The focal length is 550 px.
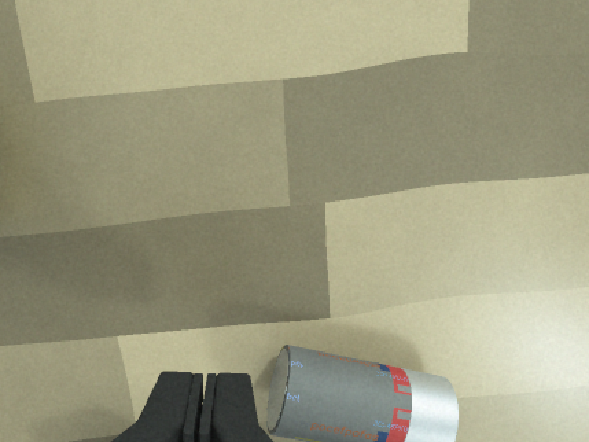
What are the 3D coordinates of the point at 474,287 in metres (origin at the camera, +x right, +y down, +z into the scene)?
(0.055, 0.020, 0.173)

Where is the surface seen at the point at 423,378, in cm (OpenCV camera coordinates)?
(3.8, 4.6, 16.4)

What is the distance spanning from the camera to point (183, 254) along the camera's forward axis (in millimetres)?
161

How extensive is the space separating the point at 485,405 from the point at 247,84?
0.419 feet

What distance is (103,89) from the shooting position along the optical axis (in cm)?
14.6

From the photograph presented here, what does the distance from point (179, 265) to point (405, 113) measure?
0.255 ft

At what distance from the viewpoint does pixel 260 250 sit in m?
0.163

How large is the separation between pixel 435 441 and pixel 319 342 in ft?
0.141

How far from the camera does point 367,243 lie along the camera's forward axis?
165 mm

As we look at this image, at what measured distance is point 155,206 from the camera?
0.156 meters

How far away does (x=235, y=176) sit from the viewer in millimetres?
156

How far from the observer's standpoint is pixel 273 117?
0.502 feet

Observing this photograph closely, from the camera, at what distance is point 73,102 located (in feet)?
0.480
